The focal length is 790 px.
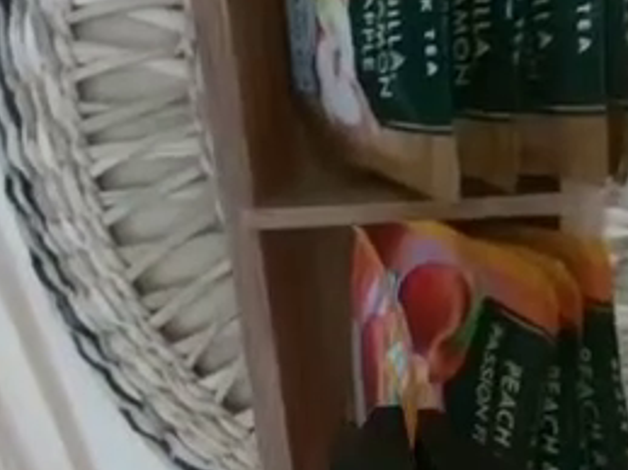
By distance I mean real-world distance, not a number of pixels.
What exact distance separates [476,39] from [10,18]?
0.151m

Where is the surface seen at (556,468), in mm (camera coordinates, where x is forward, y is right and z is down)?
(142, 45, 43)

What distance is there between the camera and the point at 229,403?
0.244 meters

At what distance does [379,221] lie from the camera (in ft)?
0.536

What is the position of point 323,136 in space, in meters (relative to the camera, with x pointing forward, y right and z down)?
(0.174, 0.002, -0.021)

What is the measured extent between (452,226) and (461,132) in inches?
0.78

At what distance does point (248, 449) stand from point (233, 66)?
0.130 m

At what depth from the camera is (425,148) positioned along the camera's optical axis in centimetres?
14.7

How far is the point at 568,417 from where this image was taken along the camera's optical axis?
0.141 meters

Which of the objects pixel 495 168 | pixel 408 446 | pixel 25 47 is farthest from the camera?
pixel 25 47

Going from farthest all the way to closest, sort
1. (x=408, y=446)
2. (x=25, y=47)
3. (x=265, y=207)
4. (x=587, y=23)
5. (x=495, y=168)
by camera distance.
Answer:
(x=25, y=47), (x=265, y=207), (x=495, y=168), (x=587, y=23), (x=408, y=446)

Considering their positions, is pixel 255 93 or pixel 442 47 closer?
pixel 442 47

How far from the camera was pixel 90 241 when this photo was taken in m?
0.244

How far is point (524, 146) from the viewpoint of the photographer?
0.141 metres

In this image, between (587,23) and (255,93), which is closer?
(587,23)

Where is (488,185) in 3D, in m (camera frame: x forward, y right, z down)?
(0.149, 0.033, -0.009)

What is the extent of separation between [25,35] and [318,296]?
0.396 ft

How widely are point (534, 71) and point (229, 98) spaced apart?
6.5 centimetres

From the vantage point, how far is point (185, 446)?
253 millimetres

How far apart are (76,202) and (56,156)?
15 mm

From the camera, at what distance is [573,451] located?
0.461 feet

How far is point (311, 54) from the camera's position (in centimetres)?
16.7

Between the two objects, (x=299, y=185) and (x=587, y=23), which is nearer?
(x=587, y=23)
